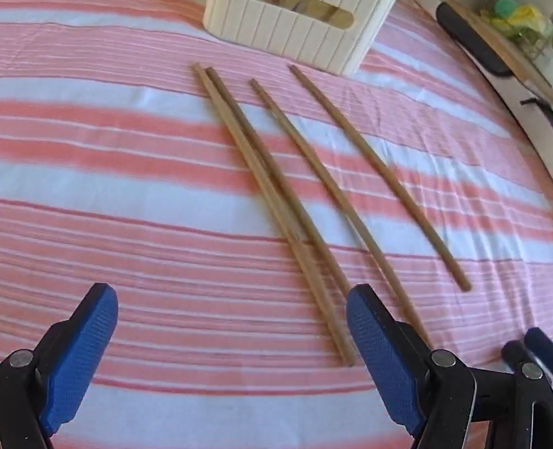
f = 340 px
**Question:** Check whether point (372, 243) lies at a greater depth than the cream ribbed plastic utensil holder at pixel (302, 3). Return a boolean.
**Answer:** False

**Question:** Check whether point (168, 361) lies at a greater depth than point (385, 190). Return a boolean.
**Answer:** False

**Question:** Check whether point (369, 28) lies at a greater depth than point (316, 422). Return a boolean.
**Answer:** True

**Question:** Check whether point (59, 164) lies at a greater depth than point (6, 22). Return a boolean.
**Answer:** False

